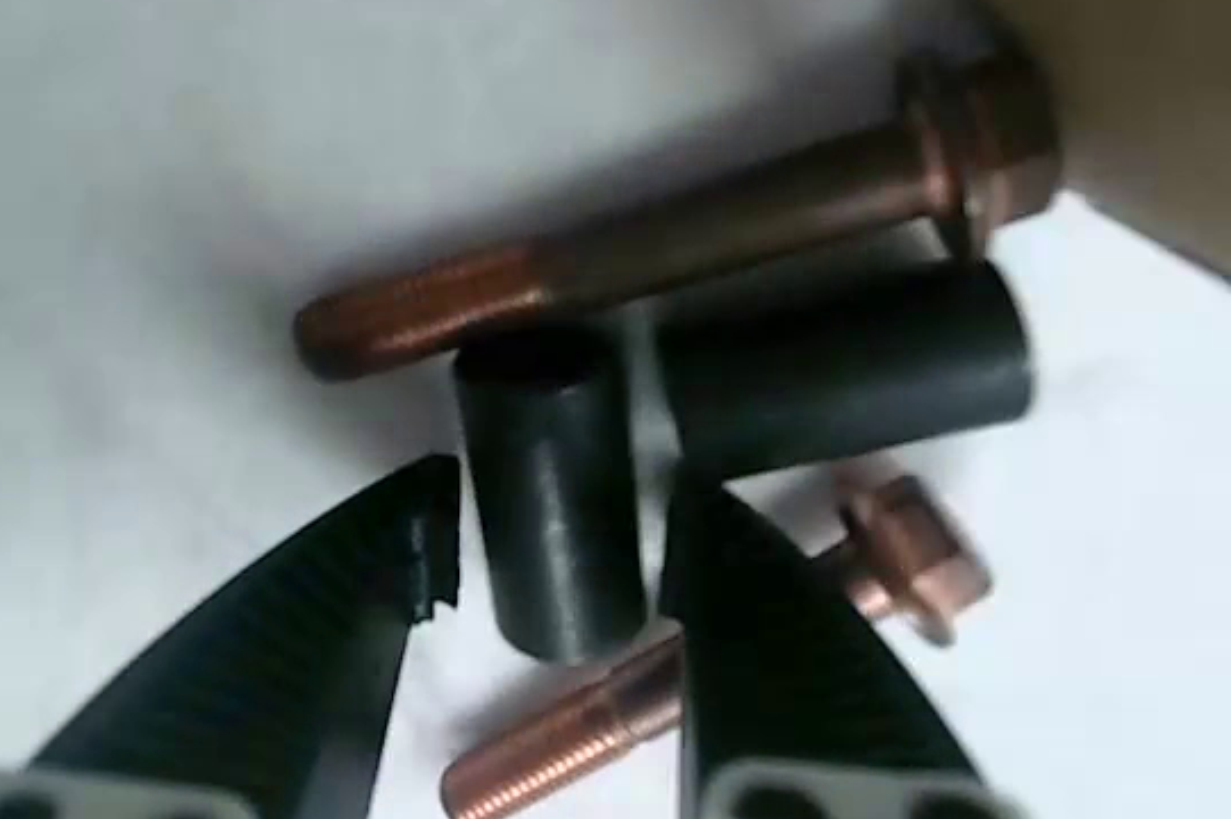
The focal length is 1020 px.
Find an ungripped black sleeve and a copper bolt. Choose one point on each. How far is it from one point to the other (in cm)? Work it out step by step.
Ungripped black sleeve: at (549, 419), depth ~ 10.3 cm
Copper bolt: at (686, 237), depth ~ 10.2 cm
Difference across the image ~ 2.3 cm
Depth difference = 10.3 - 10.2 = 0.1 cm
Straight-line distance = sqrt(difference across the image**2 + depth difference**2) = sqrt(2.3**2 + 0.1**2) = 2.3 cm
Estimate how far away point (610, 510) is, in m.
0.110
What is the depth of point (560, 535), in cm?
10.9
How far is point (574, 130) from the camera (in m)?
0.106
